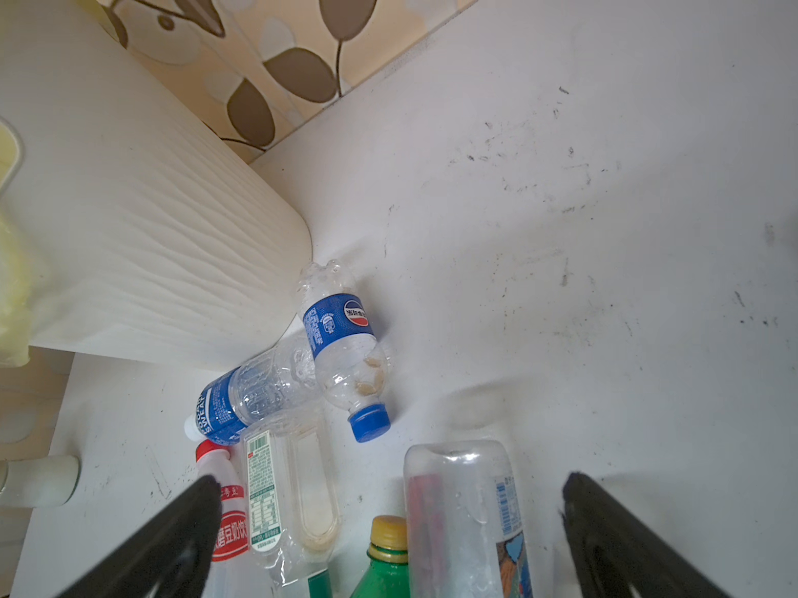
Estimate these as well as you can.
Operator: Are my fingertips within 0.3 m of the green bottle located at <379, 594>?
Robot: Yes
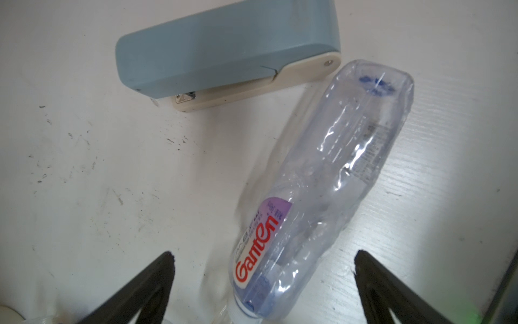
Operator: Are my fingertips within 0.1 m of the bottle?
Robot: Yes
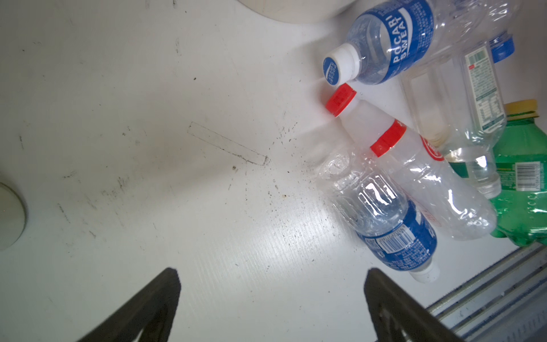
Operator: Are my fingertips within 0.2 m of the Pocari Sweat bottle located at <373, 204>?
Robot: Yes
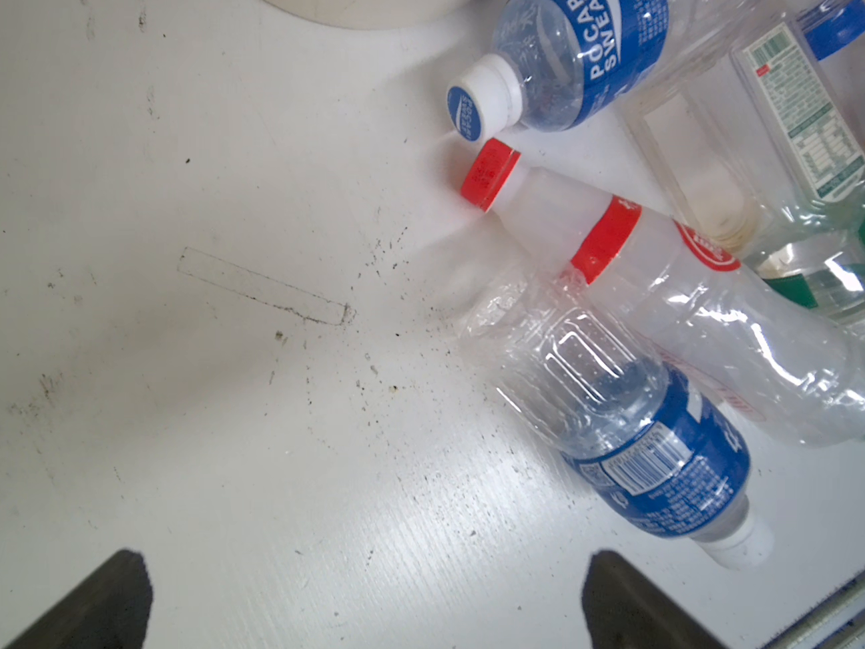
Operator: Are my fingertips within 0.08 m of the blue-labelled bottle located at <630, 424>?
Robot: No
